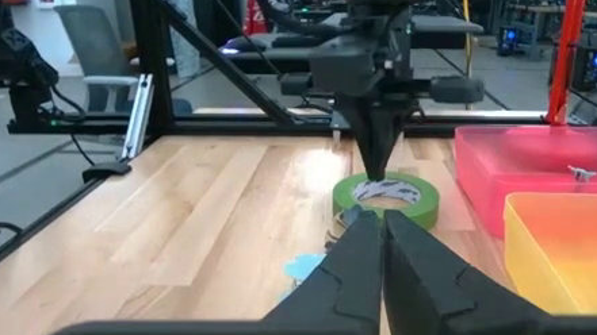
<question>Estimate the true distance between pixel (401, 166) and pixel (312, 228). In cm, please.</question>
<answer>20.9</answer>
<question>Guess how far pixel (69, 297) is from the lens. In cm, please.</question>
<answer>38.9</answer>
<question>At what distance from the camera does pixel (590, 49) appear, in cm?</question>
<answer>357.7</answer>
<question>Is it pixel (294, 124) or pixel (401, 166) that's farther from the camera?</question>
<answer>pixel (294, 124)</answer>
